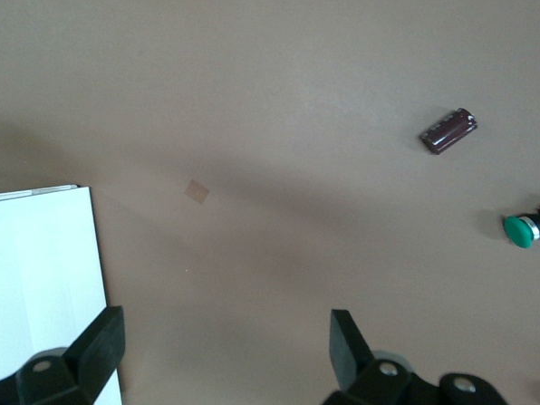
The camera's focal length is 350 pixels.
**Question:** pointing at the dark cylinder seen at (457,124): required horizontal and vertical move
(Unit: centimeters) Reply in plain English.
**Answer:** Roughly 24.1 cm to the right and 10.5 cm up.

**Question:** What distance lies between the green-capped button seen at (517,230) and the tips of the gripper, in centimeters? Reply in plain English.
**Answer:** About 39.0 cm from the green-capped button seen at (517,230).

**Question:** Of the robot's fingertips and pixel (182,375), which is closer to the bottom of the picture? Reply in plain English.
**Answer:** Pixel (182,375) is nearer the bottom of the picture than the robot's fingertips.

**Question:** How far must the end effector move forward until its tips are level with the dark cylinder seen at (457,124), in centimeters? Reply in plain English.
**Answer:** That'd be 23.6 cm.

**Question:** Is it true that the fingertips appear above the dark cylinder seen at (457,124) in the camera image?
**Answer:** No.

